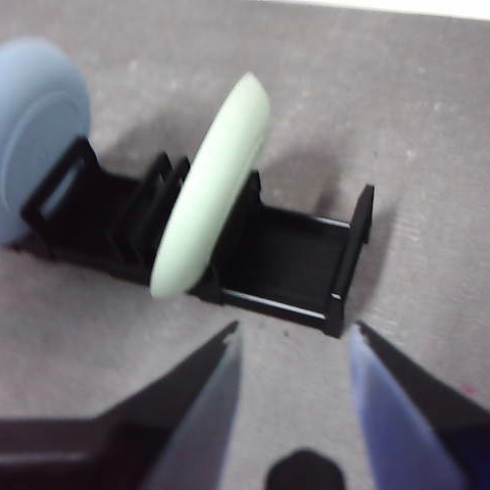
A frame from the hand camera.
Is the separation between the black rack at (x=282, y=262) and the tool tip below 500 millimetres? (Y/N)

Y.

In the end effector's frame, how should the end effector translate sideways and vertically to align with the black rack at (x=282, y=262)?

Left 15 millimetres / down 109 millimetres.

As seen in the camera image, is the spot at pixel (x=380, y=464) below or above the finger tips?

Below.

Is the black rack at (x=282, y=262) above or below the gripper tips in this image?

Above.

